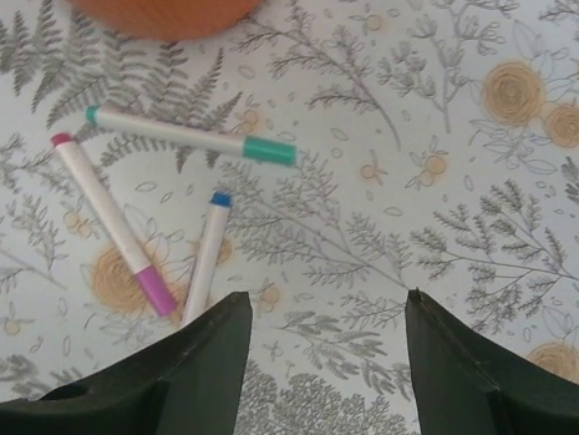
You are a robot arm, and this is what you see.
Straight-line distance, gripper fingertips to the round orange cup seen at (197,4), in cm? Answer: 15.7
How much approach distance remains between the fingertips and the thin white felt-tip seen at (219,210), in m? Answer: 0.118
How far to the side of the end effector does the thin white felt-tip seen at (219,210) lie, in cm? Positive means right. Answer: -6.5
